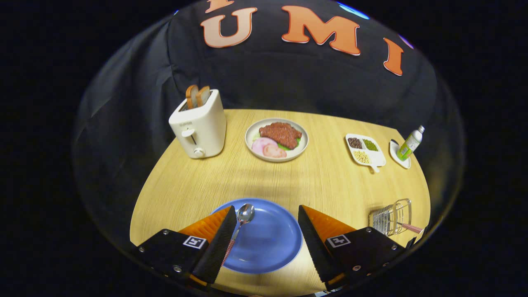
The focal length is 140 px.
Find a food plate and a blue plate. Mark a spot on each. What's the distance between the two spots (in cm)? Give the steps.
Food plate: pixel (276, 140), depth ≈ 42.5 cm
Blue plate: pixel (268, 241), depth ≈ 22.3 cm
Gap across the image ≈ 25.8 cm
Depth gap = 42.5 − 22.3 = 20.2 cm
Total distance = √(gap across the image² + depth gap²) = √(25.8² + 20.2²) = 32.8 cm
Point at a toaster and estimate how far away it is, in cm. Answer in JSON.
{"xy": [199, 126], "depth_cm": 29.8}
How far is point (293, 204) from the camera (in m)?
0.29
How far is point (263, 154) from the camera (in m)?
0.39
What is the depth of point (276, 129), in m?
0.45
